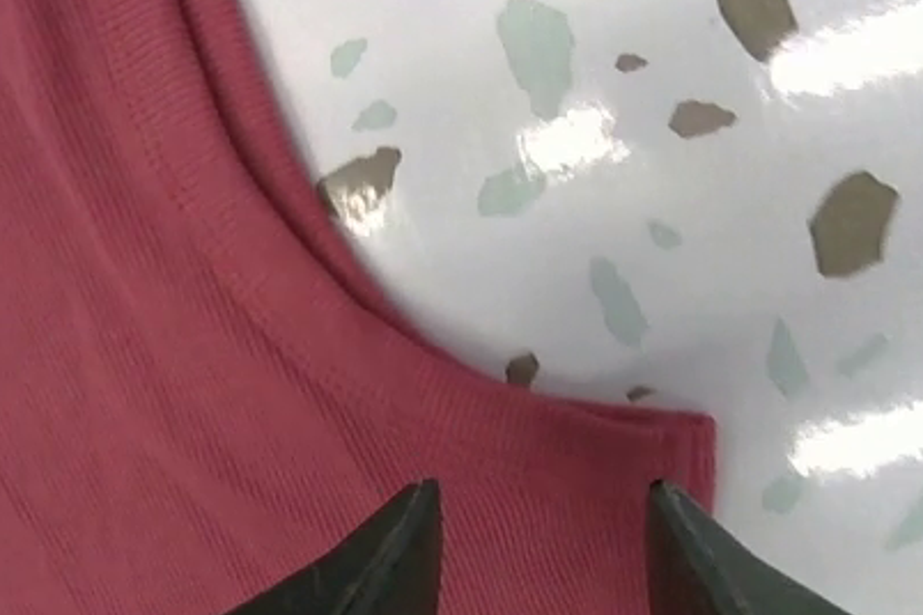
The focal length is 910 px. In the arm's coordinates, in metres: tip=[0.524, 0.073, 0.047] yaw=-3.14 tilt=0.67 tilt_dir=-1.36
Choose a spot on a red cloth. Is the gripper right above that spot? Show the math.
Red cloth: pixel (109, 384)
Where the gripper would land: (565, 456)
Offset right in the picture: about -0.098 m
Offset up in the picture: about 0.011 m
Picture right, in the arm's axes = (cos(yaw), sin(yaw)) = (cos(-3.14), sin(-3.14)) = (-1.000, -0.002)
Picture up, in the arm's axes = (-sin(yaw), cos(yaw)) = (0.002, -1.000)
Move = offset right * picture right + offset up * picture up = -0.098 * (-1.000, -0.002) + 0.011 * (0.002, -1.000) = (0.098, -0.011) m
Target = tip + move = (0.524, 0.073) + (0.098, -0.011) = (0.622, 0.062) m
Length of the move = sqrt(0.098^2 + (-0.011)^2) = 0.099 m
Lined up (within 0.02 m)? 0.099 >= 0.02, so no
